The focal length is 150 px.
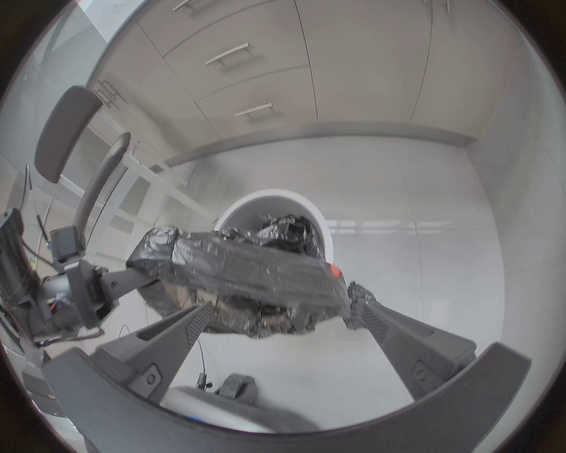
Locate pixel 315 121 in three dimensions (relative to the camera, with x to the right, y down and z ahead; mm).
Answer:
(128, -414, 519)

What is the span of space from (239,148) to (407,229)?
0.851 metres

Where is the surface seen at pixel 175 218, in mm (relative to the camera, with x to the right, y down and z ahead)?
(-569, -45, 708)

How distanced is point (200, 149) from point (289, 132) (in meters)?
0.534

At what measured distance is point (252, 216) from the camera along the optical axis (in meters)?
0.333

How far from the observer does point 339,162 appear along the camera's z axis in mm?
567

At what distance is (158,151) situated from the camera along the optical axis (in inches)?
27.57

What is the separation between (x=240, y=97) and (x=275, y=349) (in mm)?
864

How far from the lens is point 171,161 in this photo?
878 mm

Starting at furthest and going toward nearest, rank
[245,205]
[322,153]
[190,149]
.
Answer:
1. [190,149]
2. [322,153]
3. [245,205]

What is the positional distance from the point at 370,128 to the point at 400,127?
0.138 m

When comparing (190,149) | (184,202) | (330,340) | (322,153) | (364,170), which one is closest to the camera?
(330,340)

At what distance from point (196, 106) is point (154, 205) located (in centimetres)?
69.9

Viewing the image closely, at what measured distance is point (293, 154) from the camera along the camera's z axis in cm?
64.1

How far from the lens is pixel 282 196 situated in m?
0.285

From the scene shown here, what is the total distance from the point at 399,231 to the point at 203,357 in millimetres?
828

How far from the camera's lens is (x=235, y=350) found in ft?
1.357

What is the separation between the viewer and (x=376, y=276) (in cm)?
39.9

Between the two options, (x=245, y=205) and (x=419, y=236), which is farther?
(x=419, y=236)

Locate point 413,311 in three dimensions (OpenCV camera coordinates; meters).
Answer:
(0.389, 0.253, 0.329)

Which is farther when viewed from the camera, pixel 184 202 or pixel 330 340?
pixel 184 202

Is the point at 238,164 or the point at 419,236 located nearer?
the point at 419,236

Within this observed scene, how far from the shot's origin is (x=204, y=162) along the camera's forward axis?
809mm
